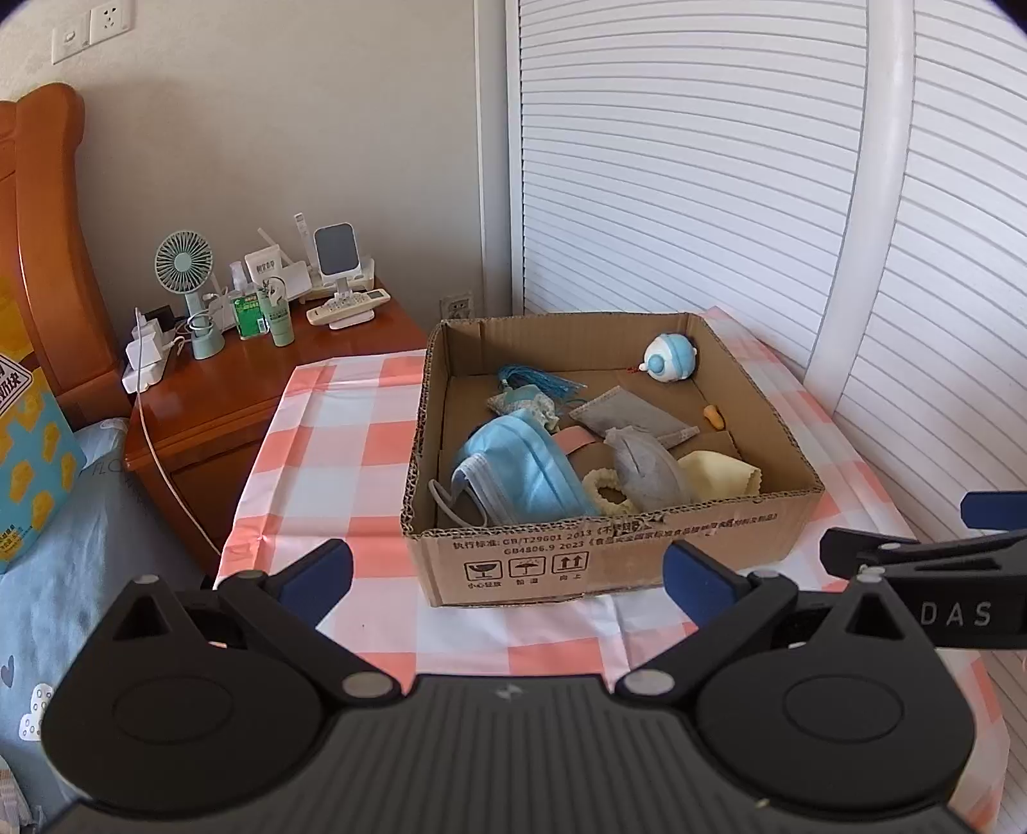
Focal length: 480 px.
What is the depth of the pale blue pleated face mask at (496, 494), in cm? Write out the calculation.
True size ≈ 7.9 cm
Edge pixels: (453, 520), (565, 455)
Size in the image = √((565 - 453)² + (520 - 455)²) = 129 px
Depth = focal length × true size / size in the image = 480 × 7.9 / 129 = 29.4 cm
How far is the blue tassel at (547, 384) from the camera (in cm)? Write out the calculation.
True size ≈ 7.4 cm
Edge pixels: (498, 372), (576, 392)
Size in the image = √((576 - 498)² + (392 - 372)²) = 81 px
Depth = focal length × true size / size in the image = 480 × 7.4 / 81 = 43.9 cm
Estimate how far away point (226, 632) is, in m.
0.08
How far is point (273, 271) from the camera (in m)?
0.61
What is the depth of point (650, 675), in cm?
6.1
